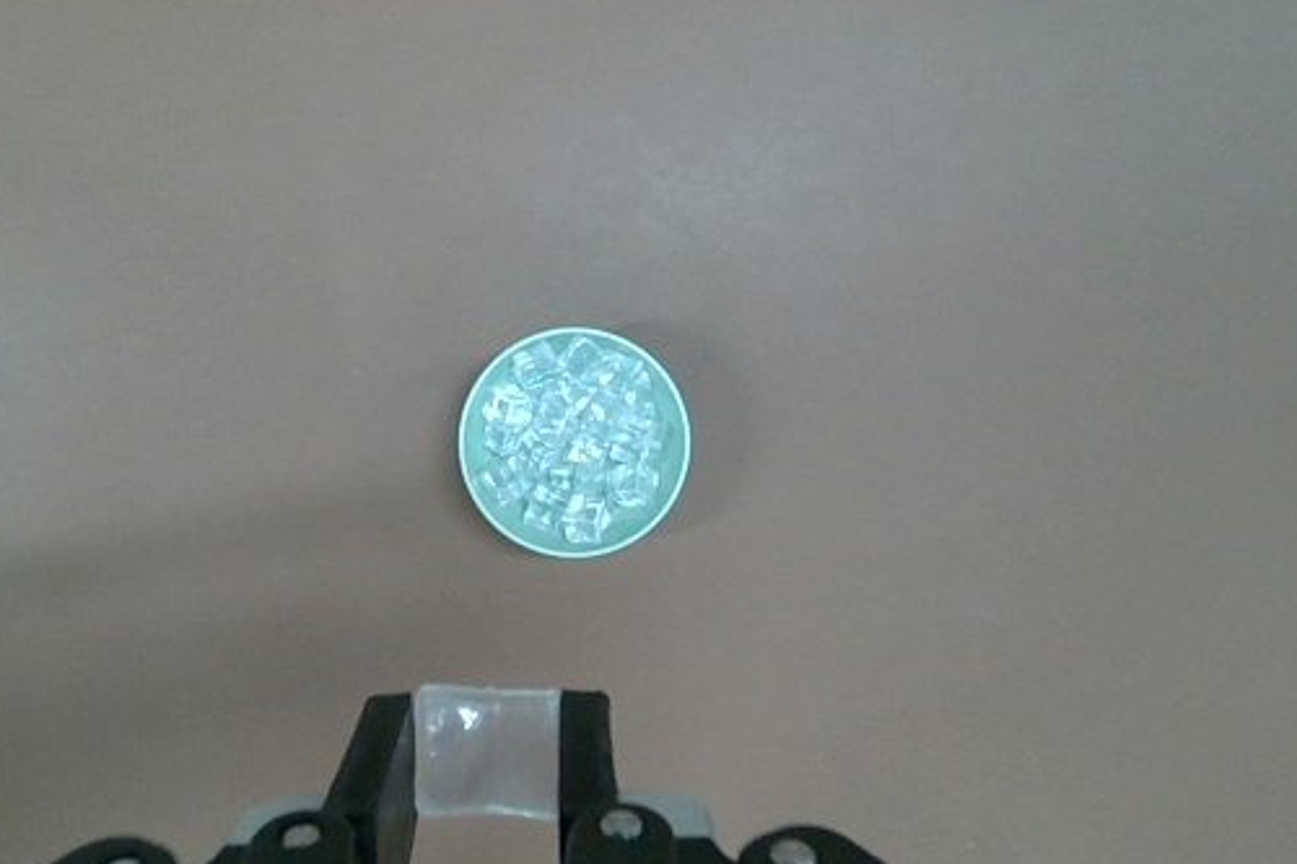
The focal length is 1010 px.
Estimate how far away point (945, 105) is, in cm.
61.1
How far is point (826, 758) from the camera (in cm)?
64.5
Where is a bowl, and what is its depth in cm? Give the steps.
Location: (475, 439)
Edge pixels: (460, 442), (691, 442)
Span in the image = 691 - 460 = 231 px
Physical span ≈ 13.5 cm
Depth = focal length * physical span / span in the image = 1010 * 13.5 / 231 = 59.0 cm
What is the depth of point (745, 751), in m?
0.645
